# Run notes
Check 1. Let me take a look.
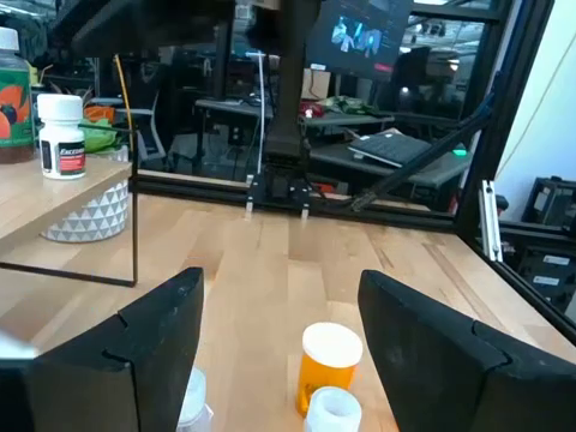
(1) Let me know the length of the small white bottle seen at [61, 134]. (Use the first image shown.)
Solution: 69mm
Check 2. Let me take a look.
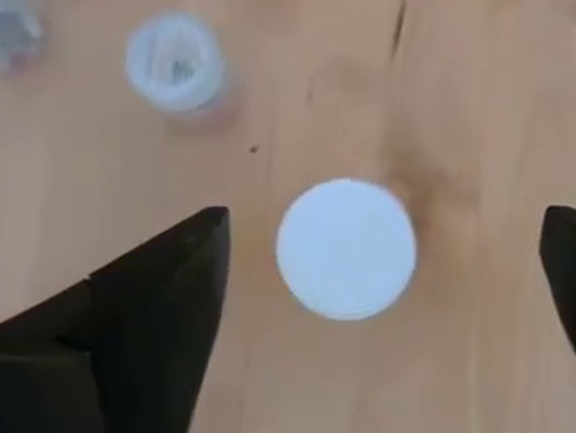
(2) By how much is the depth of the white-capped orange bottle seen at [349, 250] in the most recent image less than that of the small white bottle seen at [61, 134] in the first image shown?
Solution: 129mm
